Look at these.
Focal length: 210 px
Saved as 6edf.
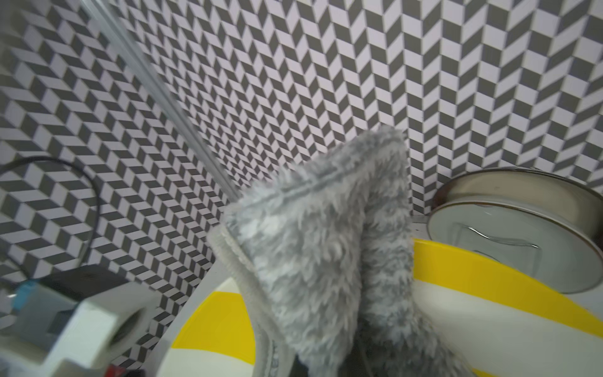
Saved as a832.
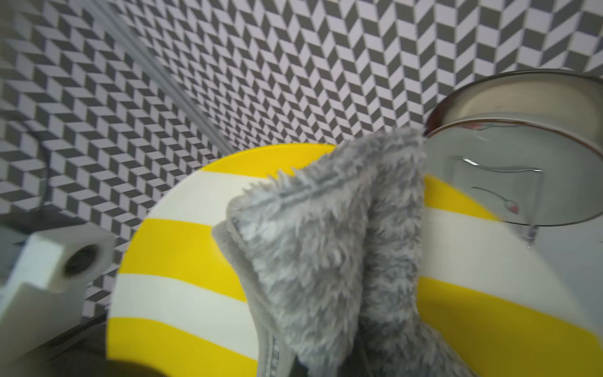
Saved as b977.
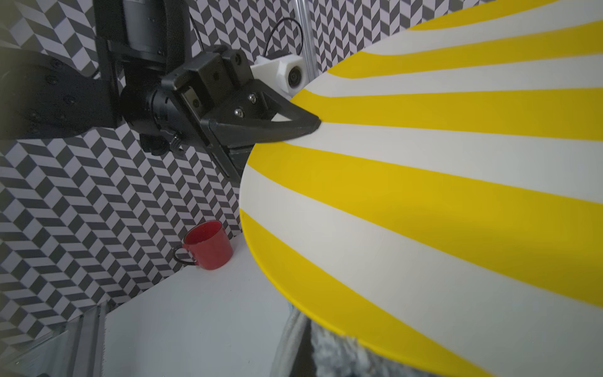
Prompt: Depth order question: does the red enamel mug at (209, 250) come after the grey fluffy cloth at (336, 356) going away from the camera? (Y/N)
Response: Y.

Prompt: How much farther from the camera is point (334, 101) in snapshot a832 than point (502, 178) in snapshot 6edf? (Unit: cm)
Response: 16.9cm.

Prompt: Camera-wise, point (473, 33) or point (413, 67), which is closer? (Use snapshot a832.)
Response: Point (473, 33).

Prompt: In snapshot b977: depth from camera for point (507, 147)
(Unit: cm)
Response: Roughly 8.5cm.

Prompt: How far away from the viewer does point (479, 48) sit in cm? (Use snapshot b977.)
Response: Roughly 13.4cm.

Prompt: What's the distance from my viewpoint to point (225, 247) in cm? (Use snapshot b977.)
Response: Roughly 52.6cm.

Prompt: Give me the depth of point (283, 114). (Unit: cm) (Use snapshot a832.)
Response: Roughly 48.5cm.

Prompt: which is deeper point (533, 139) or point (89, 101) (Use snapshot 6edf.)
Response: Point (89, 101).

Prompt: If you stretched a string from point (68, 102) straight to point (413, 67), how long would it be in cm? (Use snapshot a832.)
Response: Roughly 61.0cm.

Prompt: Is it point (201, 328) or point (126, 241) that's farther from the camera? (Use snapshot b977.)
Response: Point (126, 241).

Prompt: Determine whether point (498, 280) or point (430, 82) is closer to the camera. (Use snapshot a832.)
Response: Point (498, 280).

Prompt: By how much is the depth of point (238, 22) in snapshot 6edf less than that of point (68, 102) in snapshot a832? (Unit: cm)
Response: 5.1cm.

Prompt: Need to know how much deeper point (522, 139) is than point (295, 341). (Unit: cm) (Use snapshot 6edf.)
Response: Roughly 25.8cm.

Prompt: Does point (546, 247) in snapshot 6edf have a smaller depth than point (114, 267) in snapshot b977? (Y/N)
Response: Y.

